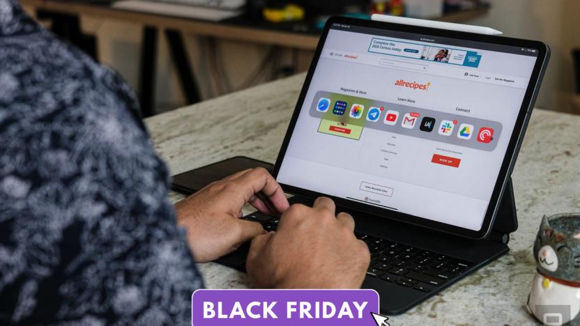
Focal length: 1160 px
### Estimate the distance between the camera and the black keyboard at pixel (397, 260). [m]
~1.25 m

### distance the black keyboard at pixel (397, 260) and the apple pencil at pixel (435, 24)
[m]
~0.29 m

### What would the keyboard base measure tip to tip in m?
~0.31 m

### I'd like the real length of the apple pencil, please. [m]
~0.15 m

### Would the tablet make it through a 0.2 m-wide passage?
no

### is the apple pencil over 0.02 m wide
no

